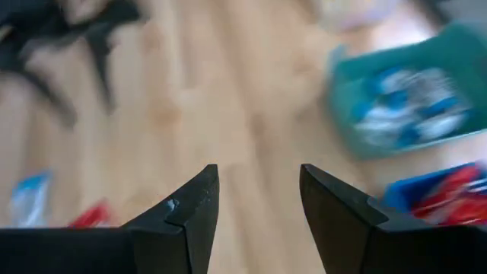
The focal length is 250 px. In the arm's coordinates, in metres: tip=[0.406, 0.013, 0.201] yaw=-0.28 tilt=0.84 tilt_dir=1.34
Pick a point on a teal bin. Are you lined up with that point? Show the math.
Teal bin: at (453, 52)
Going straight down, the gripper lands at: (262, 232)
Offset right in the picture ≈ 0.254 m
Offset up in the picture ≈ 0.209 m
Picture right, in the arm's axes = (cos(yaw), sin(yaw)) = (cos(-0.28), sin(-0.28)) = (0.961, -0.276)
Picture up, in the arm's axes = (-sin(yaw), cos(yaw)) = (0.276, 0.961)
Move = offset right × picture right + offset up × picture up = 0.254 × (0.961, -0.276) + 0.209 × (0.276, 0.961) = (0.302, 0.131) m
New position = tip + move = (0.406, 0.013) + (0.302, 0.131) = (0.708, 0.144) m
Distance to move = √(0.302² + 0.131²) = 0.329 m
Lined up (within 0.02 m)? 0.329 ≥ 0.02, so no
